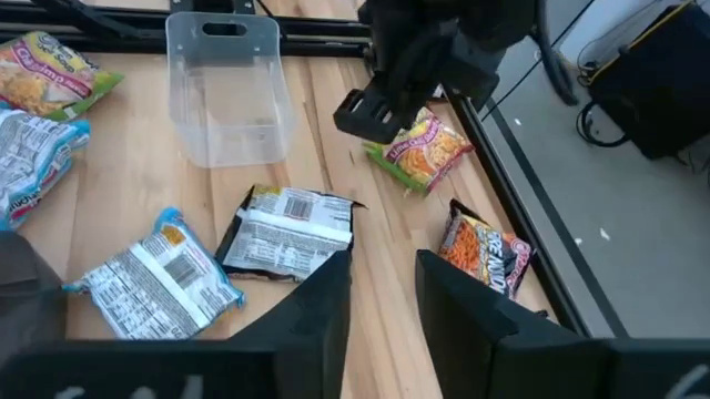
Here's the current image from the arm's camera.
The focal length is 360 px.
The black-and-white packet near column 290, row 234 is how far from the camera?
38.3 centimetres from the camera.
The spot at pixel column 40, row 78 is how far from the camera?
40.4 centimetres from the camera.
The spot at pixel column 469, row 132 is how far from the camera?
56.6 centimetres from the camera.
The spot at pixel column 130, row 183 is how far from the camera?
40.4 centimetres from the camera.
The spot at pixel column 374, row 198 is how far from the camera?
47.1 centimetres from the camera.
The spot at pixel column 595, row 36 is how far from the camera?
220.1 centimetres from the camera.
